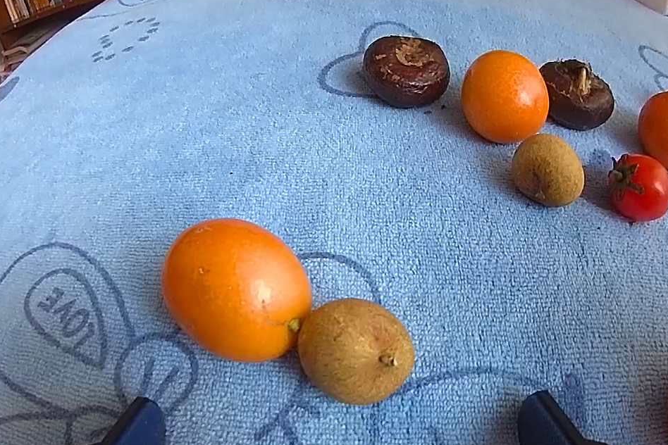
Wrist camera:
(1) Grasp planning: width of the brown longan? Use cm. Roughly is fine.
Solution: 3 cm
(2) Report the depth value at the brown longan. Use cm. Roughly is fine.
Solution: 10 cm
(3) From the camera, how far is the smooth kumquat? Use cm. Roughly is fine.
Solution: 10 cm
